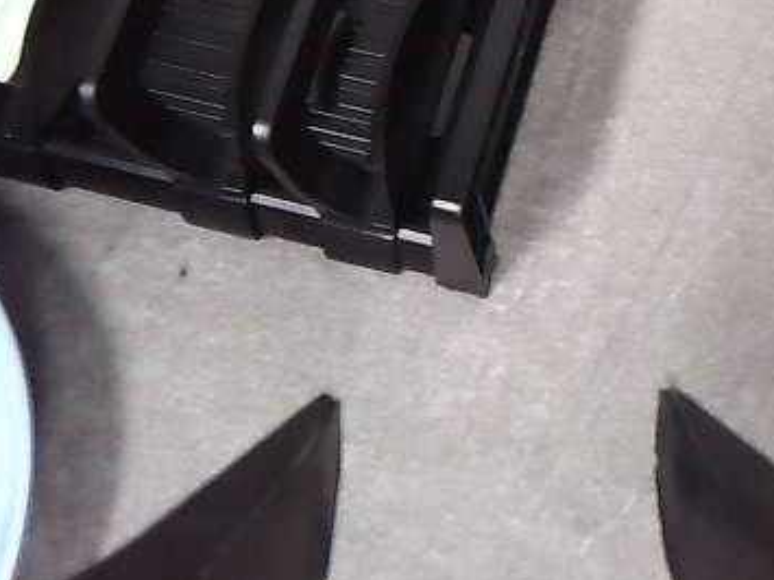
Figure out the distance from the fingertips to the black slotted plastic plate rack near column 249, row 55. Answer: I'd put it at 20.1 cm.
